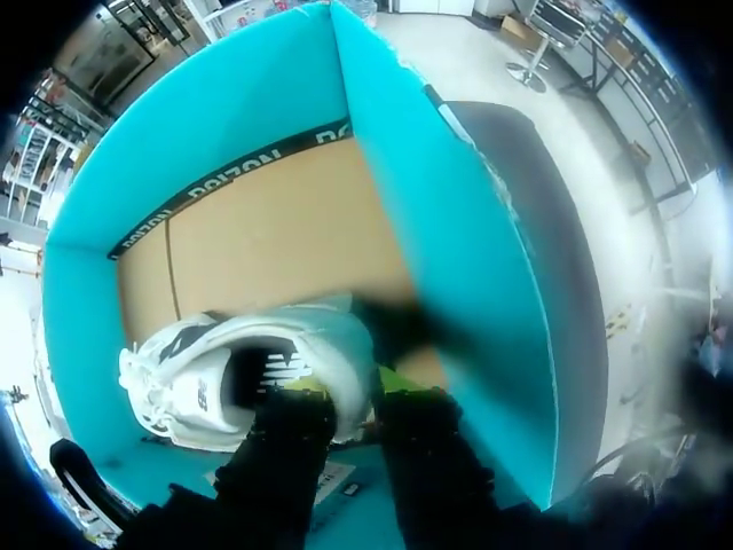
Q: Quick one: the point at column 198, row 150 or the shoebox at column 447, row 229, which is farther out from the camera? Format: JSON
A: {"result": "point at column 198, row 150"}
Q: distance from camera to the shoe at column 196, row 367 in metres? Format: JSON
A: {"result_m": 0.11}
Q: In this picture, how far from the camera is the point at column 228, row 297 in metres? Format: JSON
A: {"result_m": 0.21}
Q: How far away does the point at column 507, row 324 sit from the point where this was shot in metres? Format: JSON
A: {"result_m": 0.07}
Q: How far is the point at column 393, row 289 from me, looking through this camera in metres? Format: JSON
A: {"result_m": 0.20}
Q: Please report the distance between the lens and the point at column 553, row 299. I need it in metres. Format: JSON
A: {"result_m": 0.19}
